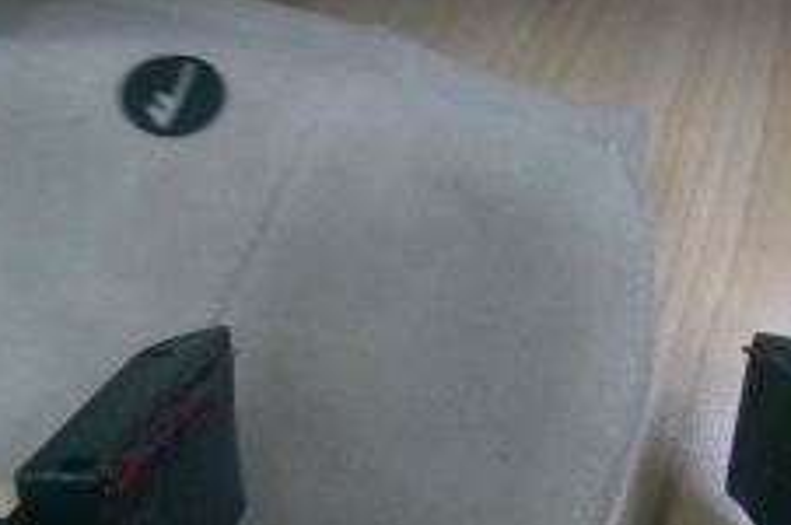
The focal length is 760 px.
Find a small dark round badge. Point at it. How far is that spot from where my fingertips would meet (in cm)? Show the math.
Where the fingertips would meet: at (481, 408), depth: about 11.4 cm
Small dark round badge: at (173, 89), depth: about 10.8 cm
Ahead = object depth - fingertip depth = 10.8 - 11.4 = -0.6 cm
Right of the fingertips: about -4.4 cm
Down from the fingertips: about -4.6 cm
Distance = sqrt(ahead^2 + right^2 + down^2) = sqrt((-0.6)^2 + (-4.4)^2 + (-4.6)^2) = 6.4 cm
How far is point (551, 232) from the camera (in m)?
0.098
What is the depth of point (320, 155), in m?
0.102
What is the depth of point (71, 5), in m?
0.123
